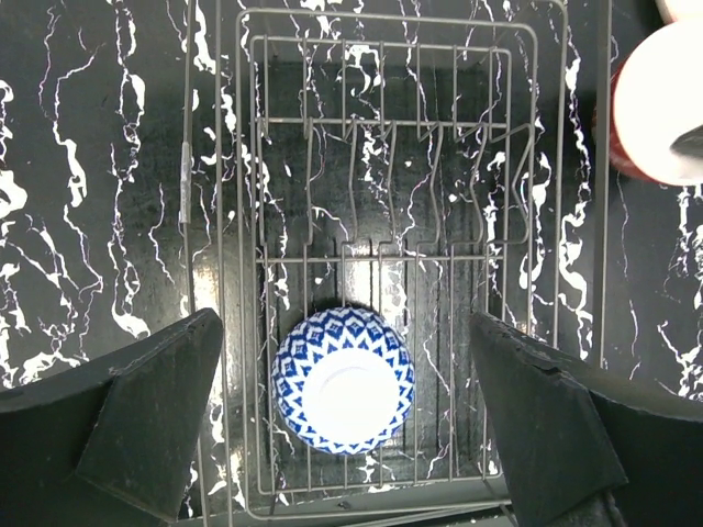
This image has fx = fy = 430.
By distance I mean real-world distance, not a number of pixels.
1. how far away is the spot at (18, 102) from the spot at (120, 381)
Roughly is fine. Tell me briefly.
Roughly 36 centimeters.
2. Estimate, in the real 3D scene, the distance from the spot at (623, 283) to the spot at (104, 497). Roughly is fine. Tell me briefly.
Just about 44 centimeters.
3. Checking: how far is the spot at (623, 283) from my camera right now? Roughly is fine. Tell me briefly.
40 centimeters, roughly.
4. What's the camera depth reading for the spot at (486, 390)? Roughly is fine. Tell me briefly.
Close to 13 centimeters.
